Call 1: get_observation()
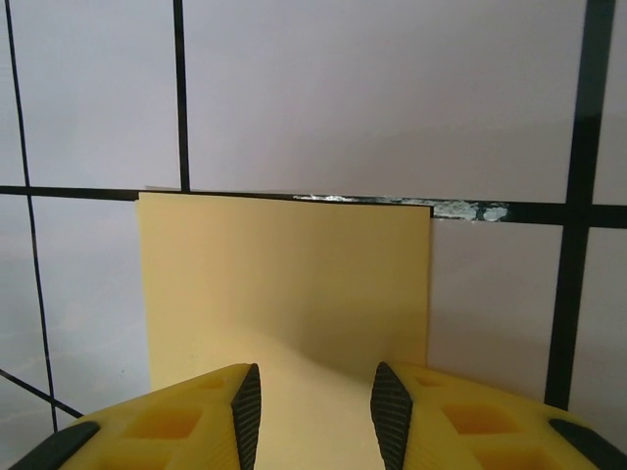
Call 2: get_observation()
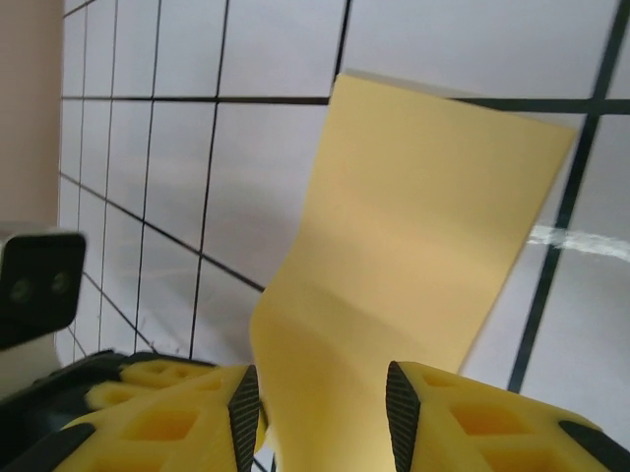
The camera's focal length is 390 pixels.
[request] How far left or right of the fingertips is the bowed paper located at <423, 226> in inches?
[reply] right by 1.5
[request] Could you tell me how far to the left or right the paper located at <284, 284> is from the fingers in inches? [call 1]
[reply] left by 0.4
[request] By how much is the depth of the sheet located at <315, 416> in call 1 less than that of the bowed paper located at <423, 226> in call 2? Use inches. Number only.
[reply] 1.5
